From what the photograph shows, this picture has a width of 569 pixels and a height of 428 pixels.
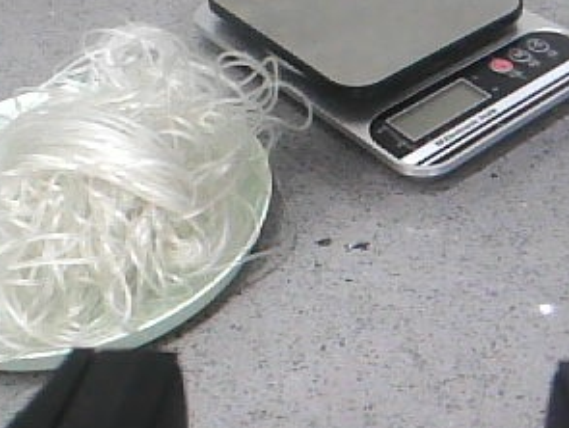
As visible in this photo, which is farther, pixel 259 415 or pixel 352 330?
pixel 352 330

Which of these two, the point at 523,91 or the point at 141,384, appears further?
the point at 523,91

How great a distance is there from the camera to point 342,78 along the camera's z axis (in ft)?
1.54

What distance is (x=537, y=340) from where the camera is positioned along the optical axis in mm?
382

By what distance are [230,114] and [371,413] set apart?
150 mm

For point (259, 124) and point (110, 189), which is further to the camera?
point (259, 124)

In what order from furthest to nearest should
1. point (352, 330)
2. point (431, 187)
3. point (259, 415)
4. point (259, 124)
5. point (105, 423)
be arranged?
1. point (259, 124)
2. point (431, 187)
3. point (352, 330)
4. point (259, 415)
5. point (105, 423)

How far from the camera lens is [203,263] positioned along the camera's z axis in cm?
39.7

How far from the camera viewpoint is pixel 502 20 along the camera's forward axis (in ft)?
1.65

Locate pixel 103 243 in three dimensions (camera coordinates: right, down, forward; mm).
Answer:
(-70, 11, 375)

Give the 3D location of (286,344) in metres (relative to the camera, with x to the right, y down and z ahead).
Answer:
(0.001, 0.054, 0.394)

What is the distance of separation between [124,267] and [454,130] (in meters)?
0.17

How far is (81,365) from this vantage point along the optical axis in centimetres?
10.7

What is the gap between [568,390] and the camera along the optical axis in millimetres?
103

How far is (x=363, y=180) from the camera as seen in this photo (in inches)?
18.28

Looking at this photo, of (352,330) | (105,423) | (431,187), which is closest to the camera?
(105,423)

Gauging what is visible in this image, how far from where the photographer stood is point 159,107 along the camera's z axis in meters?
0.41

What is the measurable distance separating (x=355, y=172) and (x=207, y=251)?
0.10 m

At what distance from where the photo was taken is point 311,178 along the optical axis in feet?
1.54

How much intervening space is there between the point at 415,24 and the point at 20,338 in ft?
0.85

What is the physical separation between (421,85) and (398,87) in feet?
0.05

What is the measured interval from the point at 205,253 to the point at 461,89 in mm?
166

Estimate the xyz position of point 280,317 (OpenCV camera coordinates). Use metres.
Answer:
(-0.001, 0.044, 0.405)
